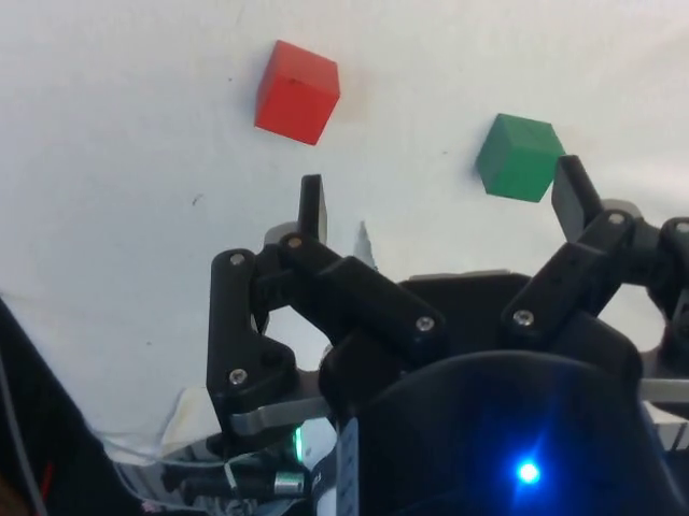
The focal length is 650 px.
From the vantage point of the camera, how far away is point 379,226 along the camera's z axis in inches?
24.58

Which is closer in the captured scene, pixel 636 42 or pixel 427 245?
pixel 636 42

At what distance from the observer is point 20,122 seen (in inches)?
20.74

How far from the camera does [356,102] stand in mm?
533

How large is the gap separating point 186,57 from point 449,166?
0.781ft

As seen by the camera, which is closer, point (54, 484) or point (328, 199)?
point (328, 199)

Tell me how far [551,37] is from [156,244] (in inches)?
15.32

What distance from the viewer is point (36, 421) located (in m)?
0.799

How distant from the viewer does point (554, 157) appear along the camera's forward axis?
0.521m

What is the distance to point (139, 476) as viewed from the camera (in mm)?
921

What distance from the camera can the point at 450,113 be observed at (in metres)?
0.545

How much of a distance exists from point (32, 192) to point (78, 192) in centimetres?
3.8

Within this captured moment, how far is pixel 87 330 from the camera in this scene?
0.700 meters

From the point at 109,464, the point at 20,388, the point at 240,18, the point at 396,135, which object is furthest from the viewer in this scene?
the point at 109,464

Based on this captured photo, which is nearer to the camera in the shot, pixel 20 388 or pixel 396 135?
pixel 396 135

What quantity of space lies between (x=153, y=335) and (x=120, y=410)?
15.1cm

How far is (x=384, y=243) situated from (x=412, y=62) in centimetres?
18.7

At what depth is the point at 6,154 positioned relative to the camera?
546 mm

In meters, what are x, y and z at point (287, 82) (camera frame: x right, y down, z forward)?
(-0.041, -0.132, 0.462)

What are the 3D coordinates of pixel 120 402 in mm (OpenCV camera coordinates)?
(-273, 160, 794)

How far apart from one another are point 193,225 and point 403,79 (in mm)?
235

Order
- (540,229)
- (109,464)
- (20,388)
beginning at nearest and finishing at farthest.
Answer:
(540,229) → (20,388) → (109,464)

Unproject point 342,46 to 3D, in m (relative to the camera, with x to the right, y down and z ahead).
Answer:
(-0.003, -0.170, 0.500)
